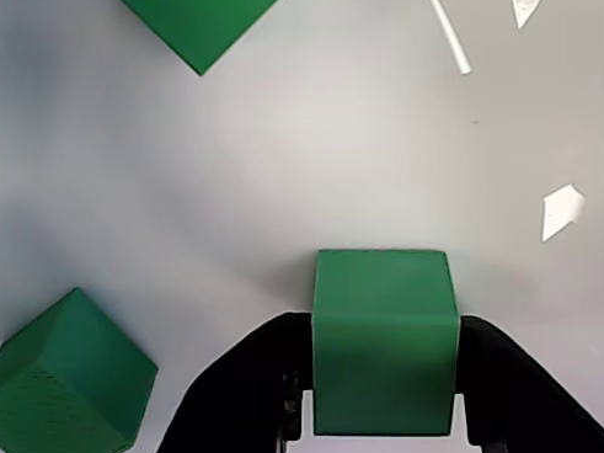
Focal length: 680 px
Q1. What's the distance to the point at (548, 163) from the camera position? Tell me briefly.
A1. The point at (548, 163) sits about 4.2 inches away.

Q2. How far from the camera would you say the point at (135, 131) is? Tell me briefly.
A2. Its depth is about 4.3 inches.

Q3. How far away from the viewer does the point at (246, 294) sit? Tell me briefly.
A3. About 4.8 inches.

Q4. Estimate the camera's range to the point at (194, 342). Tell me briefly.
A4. 5.0 inches from the camera.

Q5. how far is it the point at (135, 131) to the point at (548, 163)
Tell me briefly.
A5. Somewhere around 2.7 inches.

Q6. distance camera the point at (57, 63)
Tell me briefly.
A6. The camera is 4.1 inches from the point at (57, 63).

